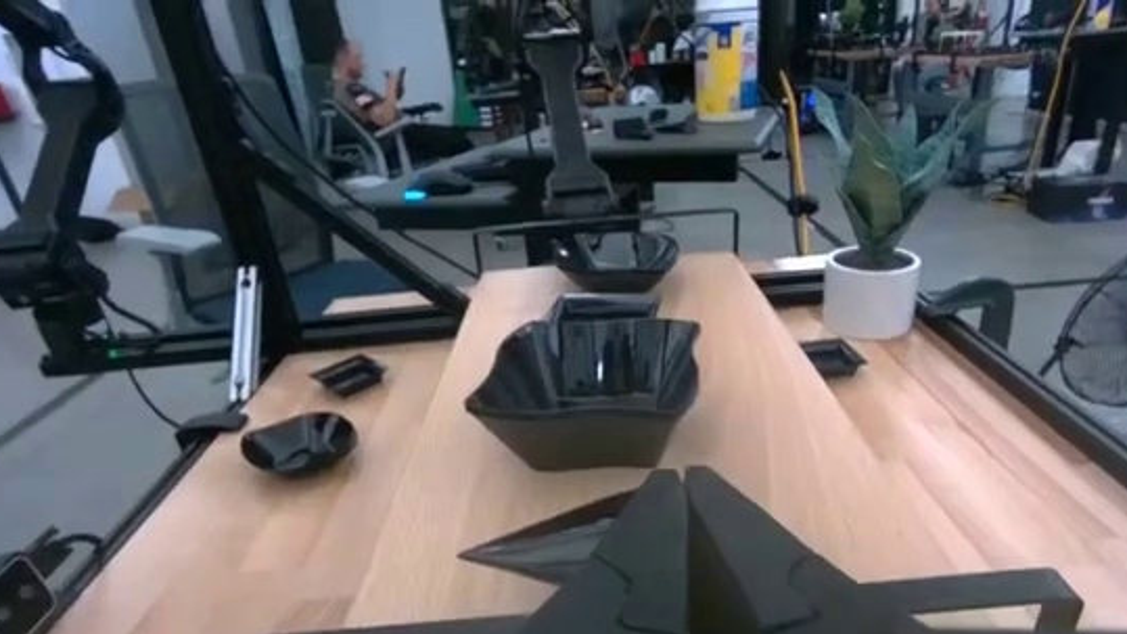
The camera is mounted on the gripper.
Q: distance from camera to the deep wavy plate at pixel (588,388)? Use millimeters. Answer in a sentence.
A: The camera is separated from the deep wavy plate at pixel (588,388) by 293 mm.
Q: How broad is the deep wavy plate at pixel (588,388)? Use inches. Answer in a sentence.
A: Edge to edge, the deep wavy plate at pixel (588,388) spans 3.4 in.
